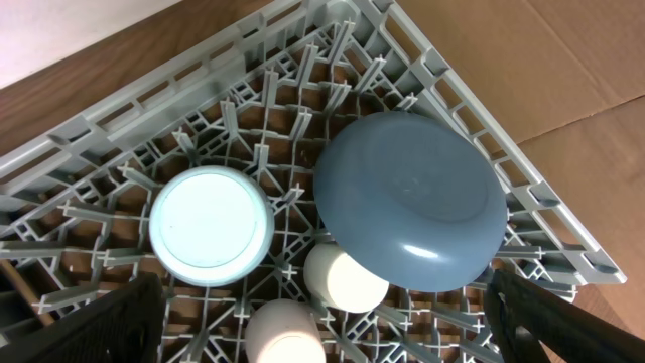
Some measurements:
Report the depth value at the dark blue plate.
a. 0.279 m
b. 0.406 m
a
I'm curious how wide the dark blue plate is.
a. 0.320 m
b. 0.182 m
b
